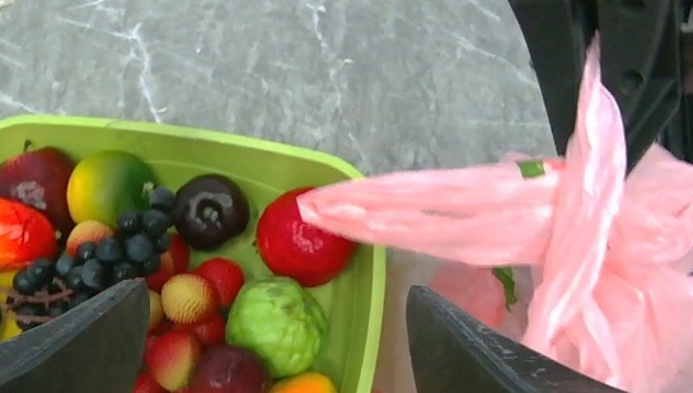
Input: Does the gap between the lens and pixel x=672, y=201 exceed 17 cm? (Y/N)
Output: Y
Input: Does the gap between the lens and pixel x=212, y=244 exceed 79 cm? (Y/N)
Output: N
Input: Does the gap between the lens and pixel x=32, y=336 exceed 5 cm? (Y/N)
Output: Y
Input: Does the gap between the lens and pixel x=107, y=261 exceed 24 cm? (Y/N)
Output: Y
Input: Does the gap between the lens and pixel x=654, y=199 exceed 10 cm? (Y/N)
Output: Y
